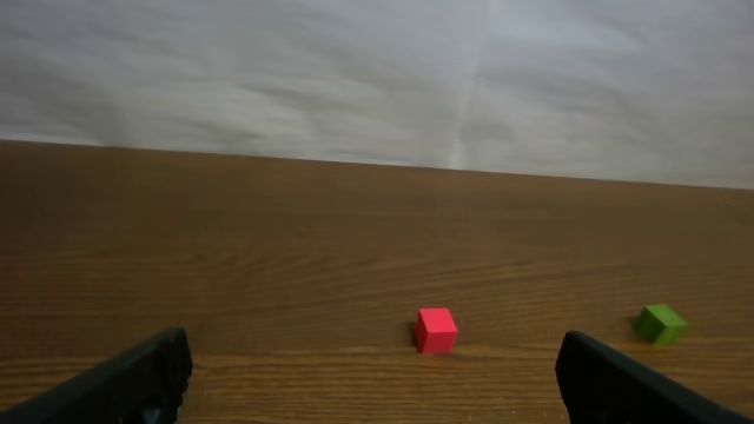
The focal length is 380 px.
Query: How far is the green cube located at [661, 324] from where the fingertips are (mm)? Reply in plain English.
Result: The gap is 385 millimeters.
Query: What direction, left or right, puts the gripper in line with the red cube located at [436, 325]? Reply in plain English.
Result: Right, no doubt.
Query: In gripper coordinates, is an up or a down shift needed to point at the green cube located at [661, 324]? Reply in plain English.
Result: Move down.
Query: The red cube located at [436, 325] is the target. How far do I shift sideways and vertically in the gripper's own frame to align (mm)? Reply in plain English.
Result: The gripper should go 45 millimeters to the right and 149 millimeters down.
